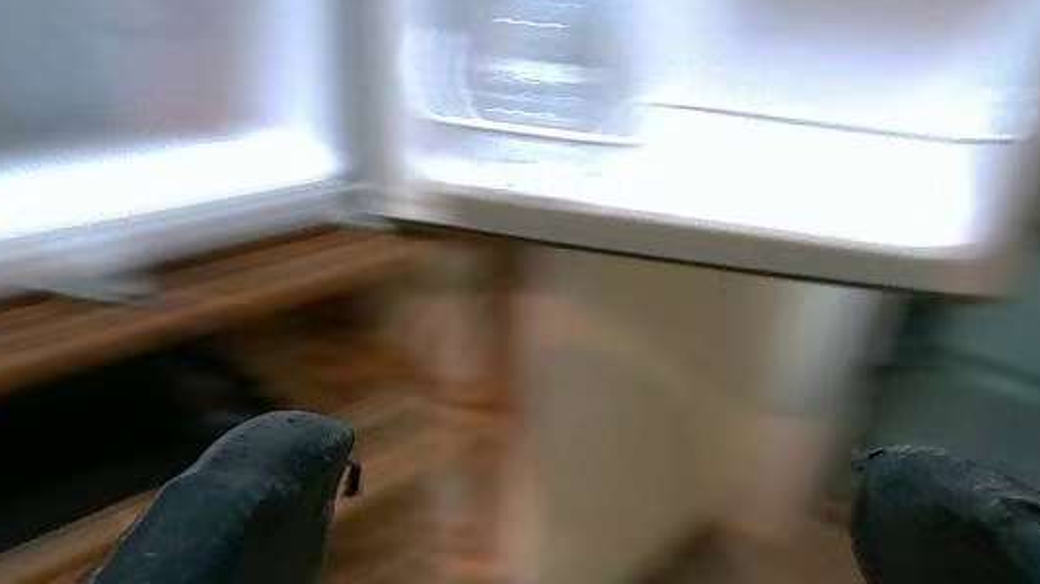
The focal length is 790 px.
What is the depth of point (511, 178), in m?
0.44
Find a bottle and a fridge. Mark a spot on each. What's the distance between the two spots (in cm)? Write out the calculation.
Bottle: at (542, 18), depth ≈ 40.2 cm
Fridge: at (848, 143), depth ≈ 44.5 cm
Difference in the image plane ≈ 18.1 cm
Depth difference = 44.5 - 40.2 = 4.3 cm
Straight-line distance = sqrt(difference in the image plane^2 + depth difference^2) = sqrt(18.1^2 + 4.3^2) = 18.6 cm
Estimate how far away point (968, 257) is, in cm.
41.2
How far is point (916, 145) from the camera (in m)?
0.44
